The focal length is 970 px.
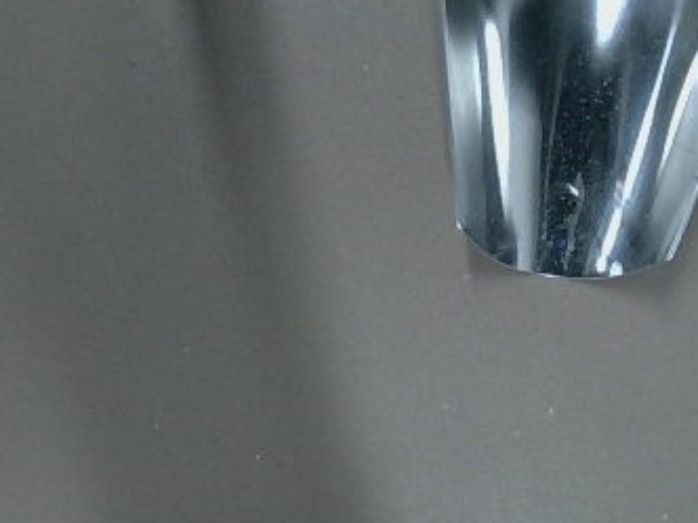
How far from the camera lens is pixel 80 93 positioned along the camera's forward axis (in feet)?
1.101

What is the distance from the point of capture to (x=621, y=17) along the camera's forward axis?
289 mm

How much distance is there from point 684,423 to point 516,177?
0.102 m

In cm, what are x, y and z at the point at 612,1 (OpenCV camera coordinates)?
(7.9, -7.9, 28.8)

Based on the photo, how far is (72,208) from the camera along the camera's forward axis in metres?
0.338

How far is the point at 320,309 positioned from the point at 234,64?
0.282 ft

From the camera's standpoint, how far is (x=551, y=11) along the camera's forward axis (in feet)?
0.960

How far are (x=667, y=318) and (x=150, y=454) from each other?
0.182 meters

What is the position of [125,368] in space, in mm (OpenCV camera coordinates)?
(-75, 37, 339)

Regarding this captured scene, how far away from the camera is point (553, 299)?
1.052ft

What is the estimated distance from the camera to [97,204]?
337 millimetres

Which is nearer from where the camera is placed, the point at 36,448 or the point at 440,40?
the point at 440,40

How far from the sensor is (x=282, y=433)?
334 millimetres

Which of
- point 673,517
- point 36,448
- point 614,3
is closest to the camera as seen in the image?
point 614,3

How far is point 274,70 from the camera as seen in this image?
12.89 inches

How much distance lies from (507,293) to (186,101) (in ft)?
0.407

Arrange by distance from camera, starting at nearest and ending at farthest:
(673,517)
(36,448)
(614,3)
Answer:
1. (614,3)
2. (673,517)
3. (36,448)

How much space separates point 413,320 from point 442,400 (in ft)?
0.095

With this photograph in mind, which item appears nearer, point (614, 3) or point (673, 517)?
point (614, 3)

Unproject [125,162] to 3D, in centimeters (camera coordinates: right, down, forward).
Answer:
(-7.4, -3.3, 33.5)

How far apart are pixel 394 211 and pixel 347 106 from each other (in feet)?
0.124

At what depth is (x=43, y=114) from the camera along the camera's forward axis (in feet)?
1.108
